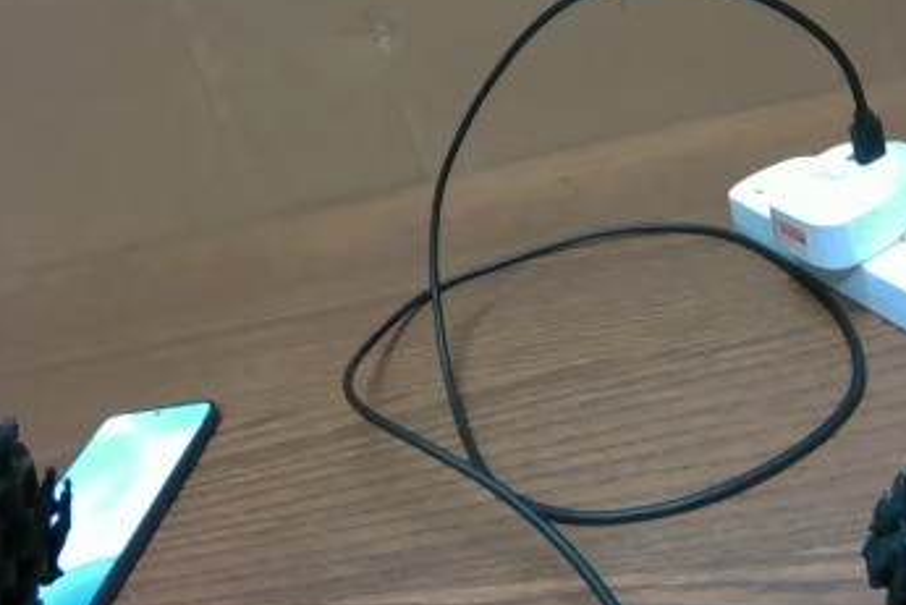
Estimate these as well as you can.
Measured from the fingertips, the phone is 396 millimeters away.
